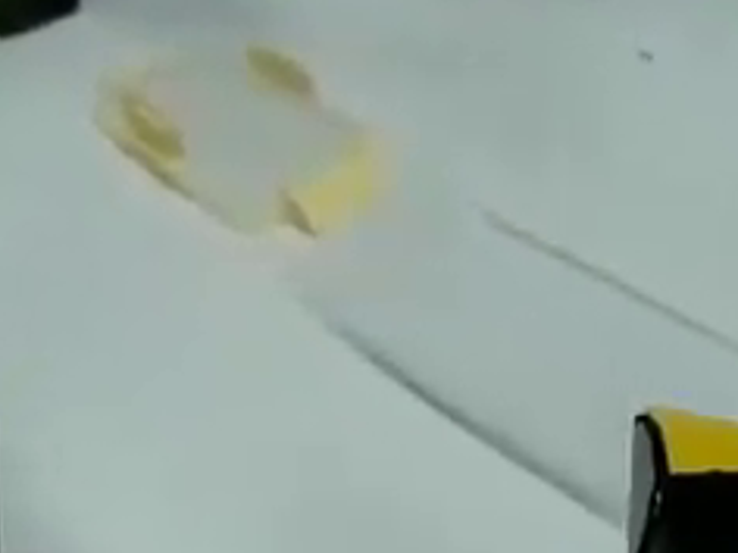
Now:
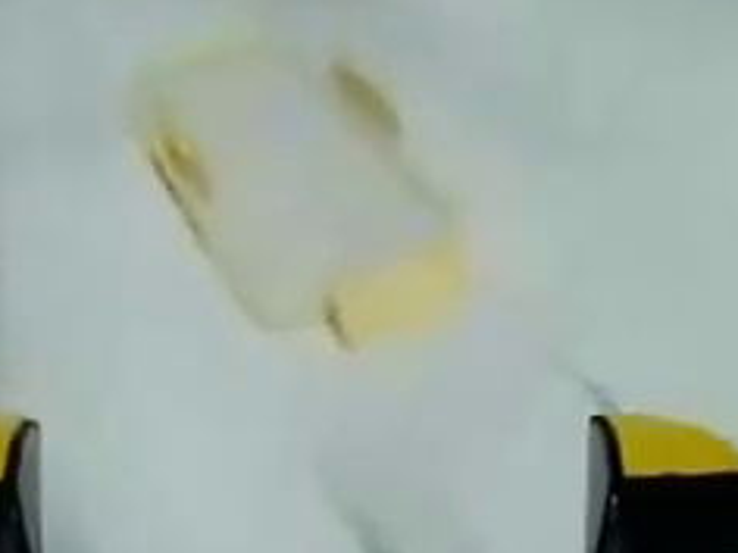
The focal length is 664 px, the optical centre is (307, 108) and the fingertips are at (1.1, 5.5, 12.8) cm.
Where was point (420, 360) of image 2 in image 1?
[369, 230]
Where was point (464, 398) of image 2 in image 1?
[409, 246]
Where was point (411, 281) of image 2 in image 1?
[347, 181]
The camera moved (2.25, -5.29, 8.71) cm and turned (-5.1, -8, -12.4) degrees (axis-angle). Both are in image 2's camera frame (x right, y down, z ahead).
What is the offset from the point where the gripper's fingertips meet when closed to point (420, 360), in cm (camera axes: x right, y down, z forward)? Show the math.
In image 1: (369, 230)
Lens distortion: too large to triangulate
Estimated depth ≈ 23.1 cm
Right of the camera ≈ 4.2 cm
Down from the camera ≈ 9.4 cm
From the fingertips = (right, down, depth) − fingertips = (4.2, 9.4, 23.1) − (1.1, 5.5, 12.8) = (3.1, 3.9, 10.3) cm
Would the fingertips close on that exact spot? no
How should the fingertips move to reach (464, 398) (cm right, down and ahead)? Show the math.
In image 1: (409, 246)
Lens distortion: too large to triangulate
Estimated depth ≈ 21.9 cm
Right of the camera ≈ 5.7 cm
Down from the camera ≈ 10.5 cm
From the fingertips = (right, down, depth) − fingertips = (5.7, 10.5, 21.9) − (1.1, 5.5, 12.8) = (4.6, 5.0, 9.1) cm
Would the fingertips close on that exact spot? no
